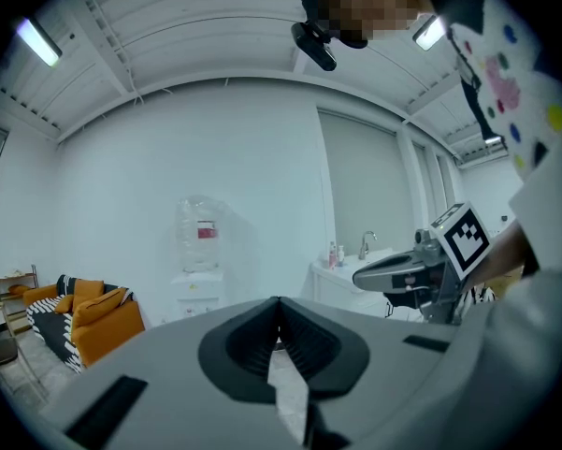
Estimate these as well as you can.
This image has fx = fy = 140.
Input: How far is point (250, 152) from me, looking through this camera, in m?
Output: 1.100 metres
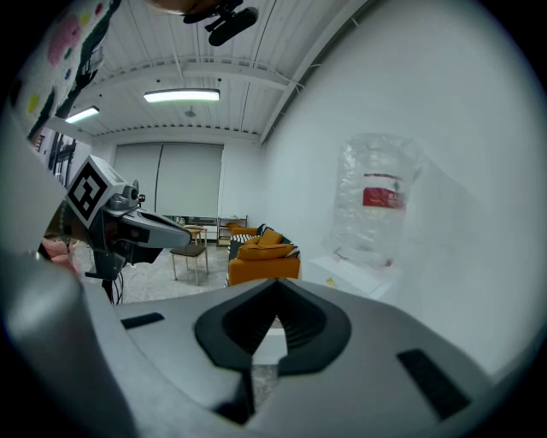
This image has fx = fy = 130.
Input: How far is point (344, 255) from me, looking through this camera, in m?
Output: 0.443 metres
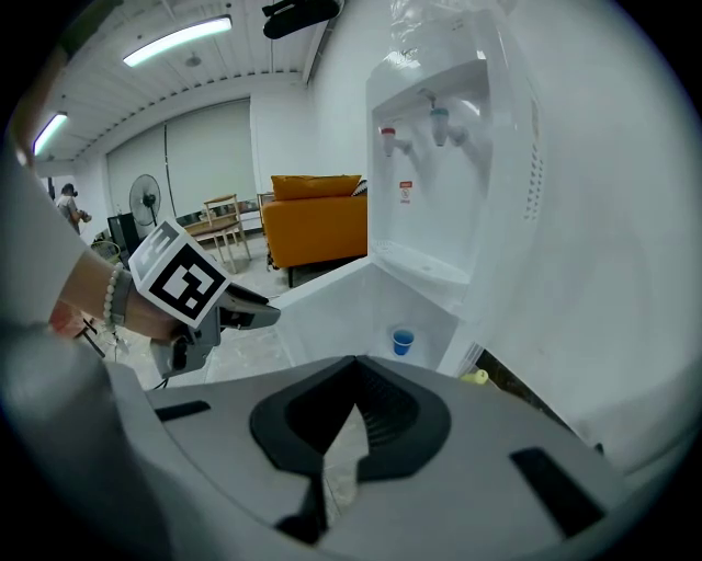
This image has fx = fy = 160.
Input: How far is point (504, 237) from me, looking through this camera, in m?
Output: 0.148 metres
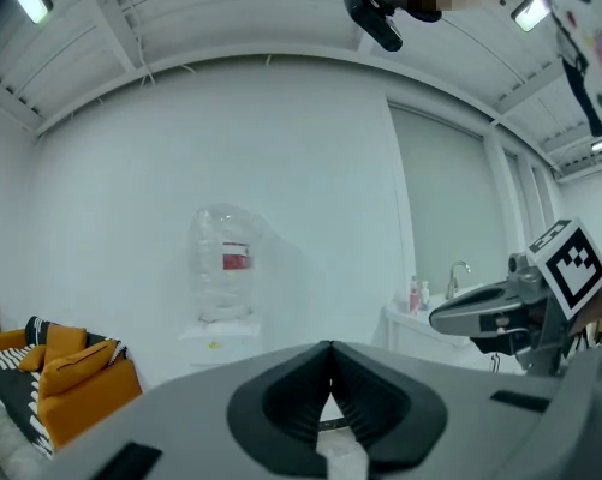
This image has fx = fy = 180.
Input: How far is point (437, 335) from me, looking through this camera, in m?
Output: 0.530 metres
